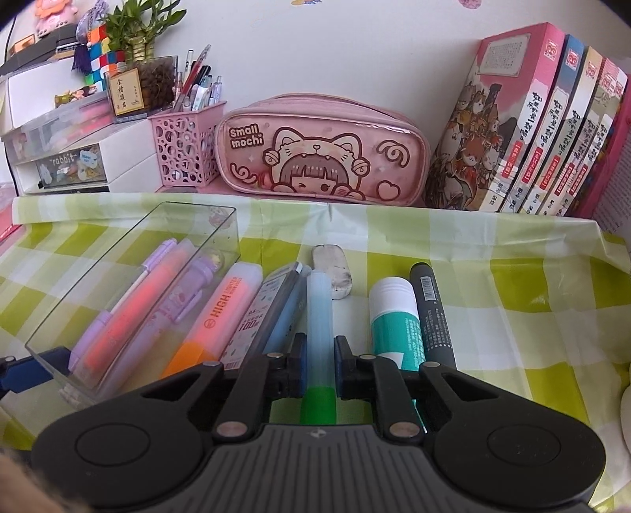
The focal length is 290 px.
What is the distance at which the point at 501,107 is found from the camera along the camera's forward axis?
0.578 feet

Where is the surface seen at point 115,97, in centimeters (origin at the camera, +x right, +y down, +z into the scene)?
(-25.8, -22.5, 25.6)

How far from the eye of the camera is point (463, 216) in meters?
0.21

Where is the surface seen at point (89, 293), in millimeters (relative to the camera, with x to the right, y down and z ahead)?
(-191, 16, 191)

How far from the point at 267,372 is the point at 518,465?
0.233 ft

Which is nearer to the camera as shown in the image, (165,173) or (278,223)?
(278,223)

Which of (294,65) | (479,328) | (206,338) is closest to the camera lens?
(206,338)

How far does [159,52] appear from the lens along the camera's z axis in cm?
27.2

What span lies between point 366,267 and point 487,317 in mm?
104

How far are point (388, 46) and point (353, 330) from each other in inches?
12.42

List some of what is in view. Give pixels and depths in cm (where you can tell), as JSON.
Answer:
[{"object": "lead refill case", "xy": [268, 312], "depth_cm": 16.5}, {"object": "green highlighter", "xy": [320, 316], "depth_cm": 14.6}, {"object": "orange highlighter", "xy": [221, 308], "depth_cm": 17.4}, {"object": "dark marker", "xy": [432, 312], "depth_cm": 17.3}, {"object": "glue stick", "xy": [396, 316], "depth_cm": 15.6}, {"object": "worn white eraser", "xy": [332, 270]}]

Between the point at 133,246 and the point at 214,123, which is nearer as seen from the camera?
the point at 133,246

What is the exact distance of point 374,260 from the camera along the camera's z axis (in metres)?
0.24

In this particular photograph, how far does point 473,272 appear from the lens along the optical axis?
22.7cm

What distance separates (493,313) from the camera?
0.19 m

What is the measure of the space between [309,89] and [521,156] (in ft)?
0.84

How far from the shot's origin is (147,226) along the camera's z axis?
26.3 centimetres

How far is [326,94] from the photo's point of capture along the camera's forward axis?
1.019ft
